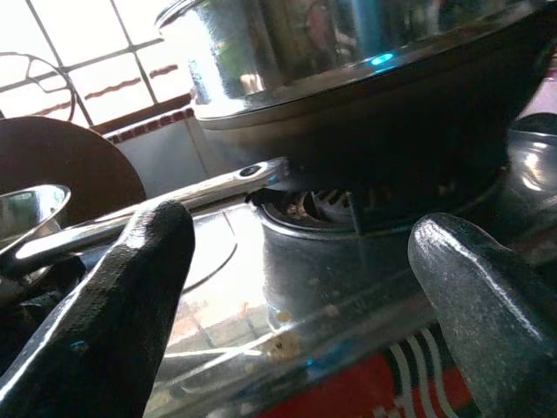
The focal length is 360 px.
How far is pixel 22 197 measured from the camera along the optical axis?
1.034ft

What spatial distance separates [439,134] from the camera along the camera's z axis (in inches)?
8.39

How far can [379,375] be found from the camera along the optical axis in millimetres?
179

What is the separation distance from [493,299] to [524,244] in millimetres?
175

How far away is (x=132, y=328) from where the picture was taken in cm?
6.3

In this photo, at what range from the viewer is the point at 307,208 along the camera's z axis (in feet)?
1.084

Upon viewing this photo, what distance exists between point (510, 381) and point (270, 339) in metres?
0.144

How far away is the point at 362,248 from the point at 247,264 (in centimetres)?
9.1

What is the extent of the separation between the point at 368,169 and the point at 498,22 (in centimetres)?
10.1

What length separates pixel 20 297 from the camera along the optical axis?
0.243 m

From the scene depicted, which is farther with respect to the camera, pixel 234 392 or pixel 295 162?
pixel 295 162

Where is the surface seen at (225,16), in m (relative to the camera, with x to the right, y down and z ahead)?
(-0.032, -0.110, 0.203)

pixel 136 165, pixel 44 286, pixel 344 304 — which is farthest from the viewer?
pixel 136 165

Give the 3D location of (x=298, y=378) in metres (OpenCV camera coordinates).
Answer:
(0.008, 0.084, 0.173)

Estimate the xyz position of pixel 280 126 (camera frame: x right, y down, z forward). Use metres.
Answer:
(-0.001, -0.050, 0.216)

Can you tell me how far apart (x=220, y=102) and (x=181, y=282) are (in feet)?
0.564

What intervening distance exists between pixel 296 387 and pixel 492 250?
131 millimetres

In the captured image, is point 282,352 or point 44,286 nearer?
point 282,352

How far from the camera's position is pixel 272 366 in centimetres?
17.5

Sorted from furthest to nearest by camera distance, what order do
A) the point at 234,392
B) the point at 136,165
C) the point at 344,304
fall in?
the point at 136,165 > the point at 344,304 > the point at 234,392

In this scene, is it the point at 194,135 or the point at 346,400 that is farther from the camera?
the point at 194,135

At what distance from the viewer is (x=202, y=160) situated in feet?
1.949

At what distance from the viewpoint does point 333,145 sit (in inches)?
8.46
